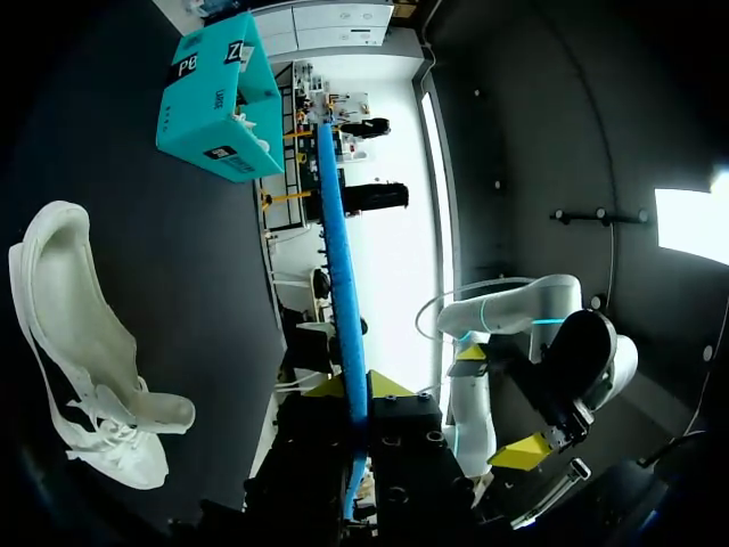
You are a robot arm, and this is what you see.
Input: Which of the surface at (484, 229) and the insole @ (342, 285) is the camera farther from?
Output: The surface at (484, 229), I'd say.
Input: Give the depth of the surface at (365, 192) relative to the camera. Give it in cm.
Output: The surface at (365, 192) sits about 222.0 centimeters away.
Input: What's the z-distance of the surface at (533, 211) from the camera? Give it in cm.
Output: Roughly 221.4 centimeters from the viewpoint.
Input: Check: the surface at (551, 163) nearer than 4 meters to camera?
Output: yes
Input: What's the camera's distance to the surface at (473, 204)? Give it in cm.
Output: Depth: 289.6 centimeters.
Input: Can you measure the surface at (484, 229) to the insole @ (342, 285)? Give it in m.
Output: Looks like 3.422 meters.
